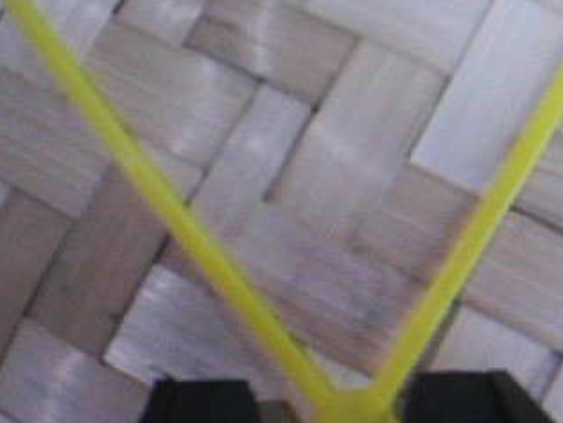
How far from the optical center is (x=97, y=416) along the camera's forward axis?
14.2 cm

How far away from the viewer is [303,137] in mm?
137

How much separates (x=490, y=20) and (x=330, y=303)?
0.168 ft

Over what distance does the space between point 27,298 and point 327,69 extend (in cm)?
6.0

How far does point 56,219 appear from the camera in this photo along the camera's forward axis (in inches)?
5.61

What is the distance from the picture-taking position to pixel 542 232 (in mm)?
135

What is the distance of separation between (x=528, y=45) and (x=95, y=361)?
0.08m

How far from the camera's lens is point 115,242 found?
0.14 meters

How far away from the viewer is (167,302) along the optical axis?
0.14 m

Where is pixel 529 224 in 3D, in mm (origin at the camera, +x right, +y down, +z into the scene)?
(38, 2, 134)

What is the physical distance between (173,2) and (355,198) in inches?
1.70

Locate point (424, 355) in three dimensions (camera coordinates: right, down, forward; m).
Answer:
(0.022, 0.022, 0.133)

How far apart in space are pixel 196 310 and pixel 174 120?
30mm

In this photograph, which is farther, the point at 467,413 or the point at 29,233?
the point at 29,233

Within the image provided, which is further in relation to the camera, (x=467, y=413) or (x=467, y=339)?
(x=467, y=339)

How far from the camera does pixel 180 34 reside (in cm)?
14.1

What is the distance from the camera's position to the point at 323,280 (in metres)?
0.13

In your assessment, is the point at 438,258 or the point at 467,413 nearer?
the point at 467,413

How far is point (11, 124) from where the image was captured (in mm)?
145

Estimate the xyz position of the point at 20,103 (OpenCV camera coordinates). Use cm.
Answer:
(-4.2, -1.8, 14.5)
